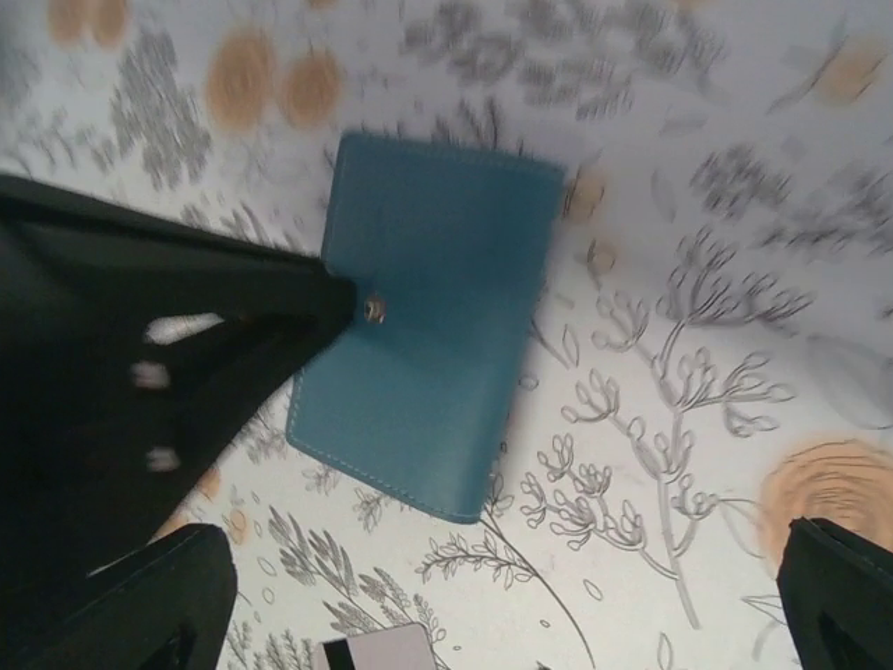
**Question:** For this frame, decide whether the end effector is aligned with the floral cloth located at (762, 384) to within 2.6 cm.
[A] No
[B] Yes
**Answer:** A

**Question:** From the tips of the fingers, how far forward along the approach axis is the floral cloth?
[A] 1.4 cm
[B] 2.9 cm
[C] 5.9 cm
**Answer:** C

